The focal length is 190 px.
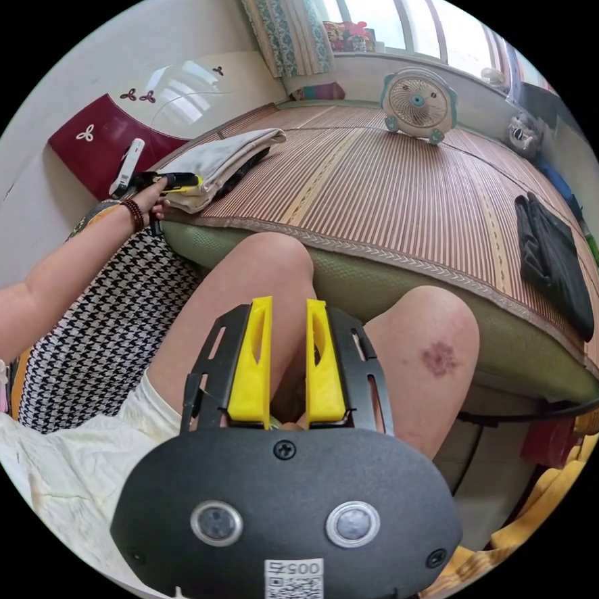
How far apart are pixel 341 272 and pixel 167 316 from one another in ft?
1.705

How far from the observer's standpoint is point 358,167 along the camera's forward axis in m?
0.388

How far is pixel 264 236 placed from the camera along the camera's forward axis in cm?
24.2

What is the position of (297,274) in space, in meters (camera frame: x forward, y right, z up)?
(0.230, -0.003, 0.030)

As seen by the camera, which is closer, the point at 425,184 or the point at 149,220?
the point at 149,220

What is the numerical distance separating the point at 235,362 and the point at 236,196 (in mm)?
462

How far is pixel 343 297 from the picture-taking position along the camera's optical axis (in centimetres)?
31.8

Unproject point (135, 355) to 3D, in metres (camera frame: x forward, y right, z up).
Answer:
(0.417, -0.484, -0.164)

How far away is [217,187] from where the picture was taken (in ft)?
1.340

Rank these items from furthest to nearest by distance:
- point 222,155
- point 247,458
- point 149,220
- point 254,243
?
1. point 222,155
2. point 149,220
3. point 254,243
4. point 247,458

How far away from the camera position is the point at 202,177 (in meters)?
0.377

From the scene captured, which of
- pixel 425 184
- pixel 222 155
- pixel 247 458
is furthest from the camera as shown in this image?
pixel 222 155

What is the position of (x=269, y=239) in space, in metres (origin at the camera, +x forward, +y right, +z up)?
(0.235, -0.038, 0.077)

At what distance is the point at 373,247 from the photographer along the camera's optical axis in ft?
0.933

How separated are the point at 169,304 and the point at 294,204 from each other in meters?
0.455

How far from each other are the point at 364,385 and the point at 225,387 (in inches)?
2.13

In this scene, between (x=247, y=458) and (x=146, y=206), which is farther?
(x=146, y=206)

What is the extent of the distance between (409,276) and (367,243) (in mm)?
84

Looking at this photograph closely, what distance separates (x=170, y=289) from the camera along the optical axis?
1.570 feet

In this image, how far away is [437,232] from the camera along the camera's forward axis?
27.5 centimetres

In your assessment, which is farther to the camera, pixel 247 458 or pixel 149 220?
pixel 149 220

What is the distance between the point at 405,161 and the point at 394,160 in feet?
0.103

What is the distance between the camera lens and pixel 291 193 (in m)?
0.375
